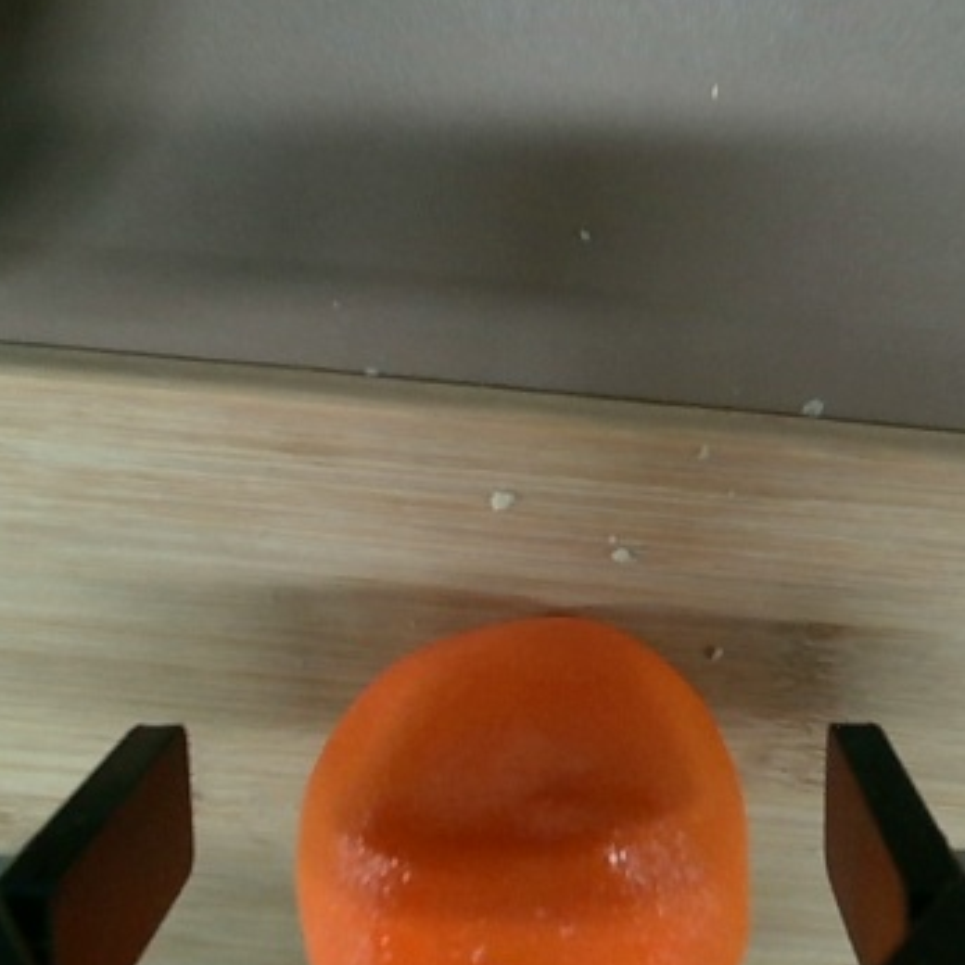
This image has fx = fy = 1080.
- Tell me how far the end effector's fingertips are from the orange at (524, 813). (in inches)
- It's 0.5 in.
